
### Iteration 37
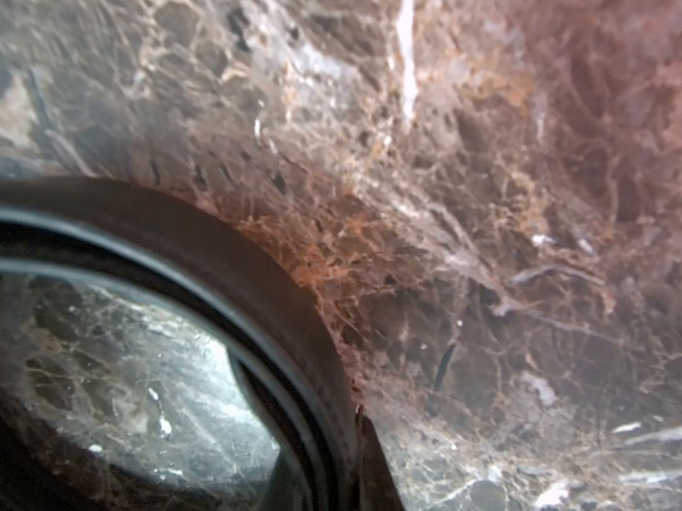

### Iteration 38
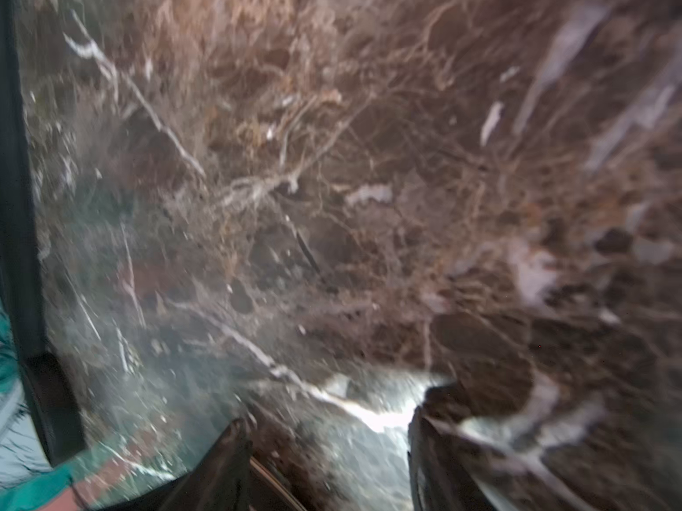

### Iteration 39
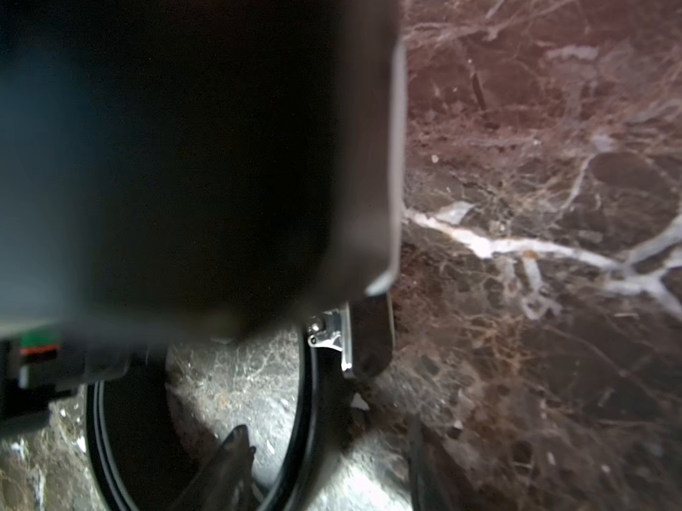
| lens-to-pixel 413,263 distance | 12 centimetres |
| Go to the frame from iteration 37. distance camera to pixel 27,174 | 7 centimetres |
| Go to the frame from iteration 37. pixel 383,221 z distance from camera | 8 centimetres |
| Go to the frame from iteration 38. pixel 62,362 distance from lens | 38 centimetres |
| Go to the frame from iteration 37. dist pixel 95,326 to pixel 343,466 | 8 centimetres |
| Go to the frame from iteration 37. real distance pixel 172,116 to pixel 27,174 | 4 centimetres |
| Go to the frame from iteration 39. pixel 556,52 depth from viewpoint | 12 centimetres |
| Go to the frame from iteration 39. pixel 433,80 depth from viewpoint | 13 centimetres |
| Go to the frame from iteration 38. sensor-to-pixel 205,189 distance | 14 centimetres |
